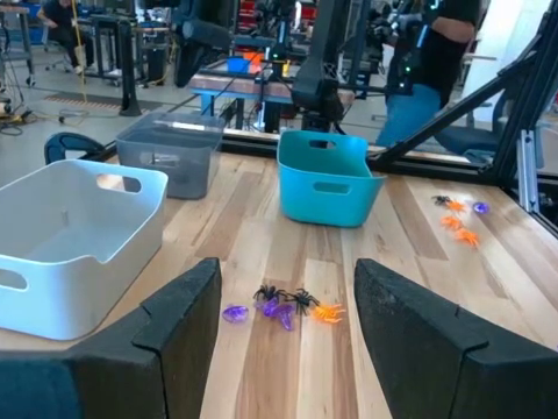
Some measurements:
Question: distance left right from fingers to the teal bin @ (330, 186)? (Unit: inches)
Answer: right: 3.2 in

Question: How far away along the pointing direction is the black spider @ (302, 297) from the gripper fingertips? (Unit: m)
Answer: 0.227 m

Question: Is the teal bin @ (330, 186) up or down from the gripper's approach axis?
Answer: down

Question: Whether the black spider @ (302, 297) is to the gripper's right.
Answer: yes

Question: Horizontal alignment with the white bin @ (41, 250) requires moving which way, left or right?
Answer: left

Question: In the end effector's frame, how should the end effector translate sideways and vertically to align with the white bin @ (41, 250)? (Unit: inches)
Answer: left: 9.7 in, then down: 4.8 in

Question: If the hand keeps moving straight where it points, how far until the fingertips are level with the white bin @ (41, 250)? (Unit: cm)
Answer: 27.1 cm

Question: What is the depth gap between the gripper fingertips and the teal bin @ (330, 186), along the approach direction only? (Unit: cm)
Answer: 36.9 cm

